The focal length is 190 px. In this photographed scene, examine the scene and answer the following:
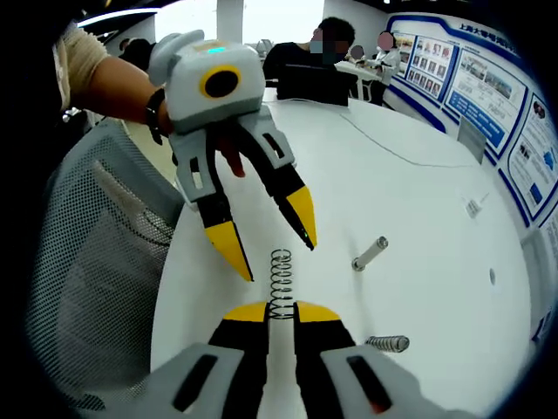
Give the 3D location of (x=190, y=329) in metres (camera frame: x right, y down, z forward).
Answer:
(-0.091, 0.112, 0.140)

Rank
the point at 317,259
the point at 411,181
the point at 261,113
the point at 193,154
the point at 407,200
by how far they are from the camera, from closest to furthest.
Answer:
the point at 193,154 → the point at 261,113 → the point at 317,259 → the point at 407,200 → the point at 411,181

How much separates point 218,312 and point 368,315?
0.506 feet

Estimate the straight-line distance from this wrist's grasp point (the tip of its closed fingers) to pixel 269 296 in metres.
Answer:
0.051

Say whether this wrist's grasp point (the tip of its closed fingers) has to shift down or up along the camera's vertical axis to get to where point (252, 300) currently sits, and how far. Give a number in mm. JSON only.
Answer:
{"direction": "down", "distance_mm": 21}

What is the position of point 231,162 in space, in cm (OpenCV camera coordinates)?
(-5.5, -5.7, 18.8)

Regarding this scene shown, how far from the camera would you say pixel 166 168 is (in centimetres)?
137.4

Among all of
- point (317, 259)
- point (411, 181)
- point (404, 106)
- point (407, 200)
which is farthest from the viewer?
point (404, 106)

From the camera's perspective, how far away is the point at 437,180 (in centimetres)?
31.5

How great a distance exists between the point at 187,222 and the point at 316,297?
0.175m

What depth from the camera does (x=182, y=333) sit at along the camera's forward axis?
13.6 cm

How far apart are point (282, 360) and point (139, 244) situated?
22.2cm

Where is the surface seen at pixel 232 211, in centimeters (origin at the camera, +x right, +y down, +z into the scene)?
(-6.3, -0.5, 22.5)

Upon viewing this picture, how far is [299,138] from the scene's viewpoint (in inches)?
13.21

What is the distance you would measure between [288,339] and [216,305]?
76 millimetres

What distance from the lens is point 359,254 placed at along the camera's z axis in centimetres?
20.2

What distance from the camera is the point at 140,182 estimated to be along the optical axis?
0.173 m

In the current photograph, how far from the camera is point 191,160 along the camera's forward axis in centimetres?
12.1

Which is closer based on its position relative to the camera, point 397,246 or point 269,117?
point 269,117

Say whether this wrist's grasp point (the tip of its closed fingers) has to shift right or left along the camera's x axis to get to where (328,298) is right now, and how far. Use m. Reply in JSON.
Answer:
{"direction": "right", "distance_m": 0.043}

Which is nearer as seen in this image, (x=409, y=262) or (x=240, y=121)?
(x=240, y=121)

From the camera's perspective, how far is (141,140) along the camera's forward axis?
5.477 ft

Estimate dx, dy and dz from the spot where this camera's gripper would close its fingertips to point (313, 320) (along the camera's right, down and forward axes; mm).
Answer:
(11, -10, -46)

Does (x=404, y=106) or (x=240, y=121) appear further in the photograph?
(x=404, y=106)

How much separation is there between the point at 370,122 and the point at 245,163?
15.28 inches

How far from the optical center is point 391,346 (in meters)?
0.101

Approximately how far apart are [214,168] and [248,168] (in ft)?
0.469
